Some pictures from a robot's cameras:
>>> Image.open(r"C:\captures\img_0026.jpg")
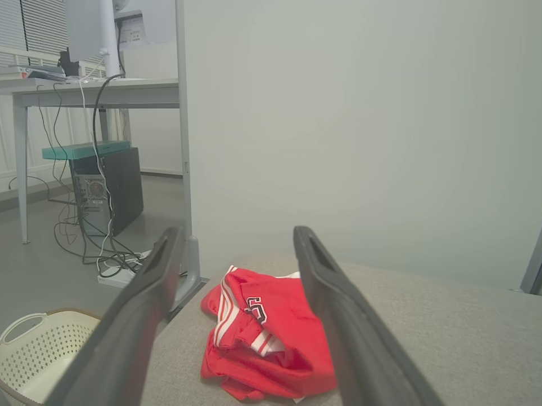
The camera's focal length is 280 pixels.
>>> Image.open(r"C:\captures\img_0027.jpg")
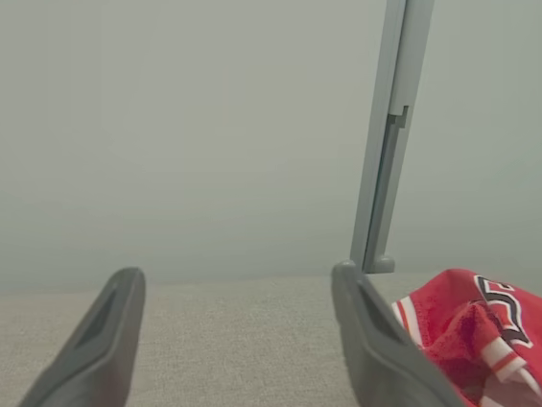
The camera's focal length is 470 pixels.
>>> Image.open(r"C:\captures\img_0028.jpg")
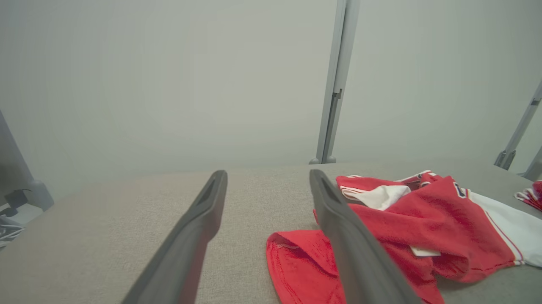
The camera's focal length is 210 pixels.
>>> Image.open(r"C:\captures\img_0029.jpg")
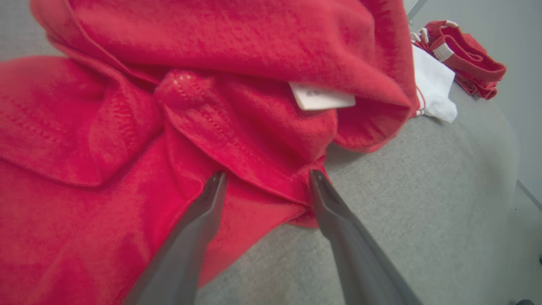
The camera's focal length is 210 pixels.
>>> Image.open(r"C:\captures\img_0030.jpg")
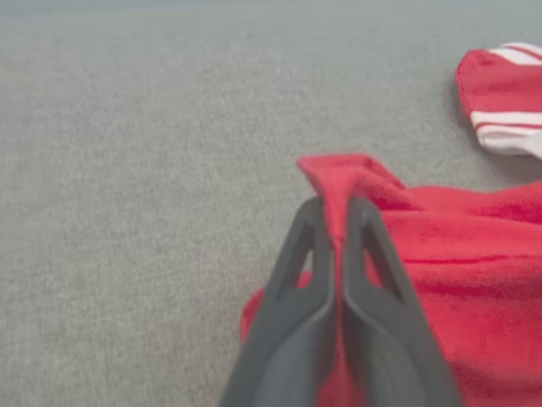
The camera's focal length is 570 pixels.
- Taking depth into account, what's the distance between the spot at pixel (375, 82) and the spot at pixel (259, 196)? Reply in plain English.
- Measured in 3D, the distance from the spot at pixel (375, 82) to the spot at pixel (259, 196) is 10.9 cm.
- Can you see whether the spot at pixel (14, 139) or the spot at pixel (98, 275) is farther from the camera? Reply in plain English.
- In this photo, of the spot at pixel (14, 139) and the spot at pixel (98, 275), the more distant one is the spot at pixel (14, 139).
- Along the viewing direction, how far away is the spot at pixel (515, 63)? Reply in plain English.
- The spot at pixel (515, 63) appears at a camera distance of 28.0 cm.
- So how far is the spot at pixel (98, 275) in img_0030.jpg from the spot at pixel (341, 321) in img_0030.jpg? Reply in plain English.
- A string stretched from the spot at pixel (98, 275) in img_0030.jpg to the spot at pixel (341, 321) in img_0030.jpg would measure 14.5 cm.
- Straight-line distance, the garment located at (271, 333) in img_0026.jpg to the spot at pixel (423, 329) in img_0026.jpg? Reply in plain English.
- Straight-line distance, the garment located at (271, 333) in img_0026.jpg to the spot at pixel (423, 329) in img_0026.jpg: 22.4 cm.
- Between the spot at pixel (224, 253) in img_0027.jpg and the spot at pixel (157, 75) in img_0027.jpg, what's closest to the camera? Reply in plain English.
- Measured from the camera, the closer of the spot at pixel (224, 253) in img_0027.jpg and the spot at pixel (157, 75) in img_0027.jpg is the spot at pixel (157, 75) in img_0027.jpg.
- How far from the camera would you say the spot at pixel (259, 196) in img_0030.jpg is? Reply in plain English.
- From where the picture was taken, the spot at pixel (259, 196) in img_0030.jpg is about 23.8 cm away.
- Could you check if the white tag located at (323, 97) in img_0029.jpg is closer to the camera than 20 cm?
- Yep.
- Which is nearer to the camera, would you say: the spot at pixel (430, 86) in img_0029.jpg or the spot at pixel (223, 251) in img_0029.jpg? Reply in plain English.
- Of the spot at pixel (430, 86) in img_0029.jpg and the spot at pixel (223, 251) in img_0029.jpg, the one in front from the camera's view is the spot at pixel (223, 251) in img_0029.jpg.
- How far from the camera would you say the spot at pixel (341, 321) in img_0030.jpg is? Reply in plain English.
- In camera coordinates, the spot at pixel (341, 321) in img_0030.jpg has a depth of 8.3 cm.
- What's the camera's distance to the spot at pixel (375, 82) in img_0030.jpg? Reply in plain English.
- Along the camera's viewing axis, the spot at pixel (375, 82) in img_0030.jpg is 30.2 cm out.
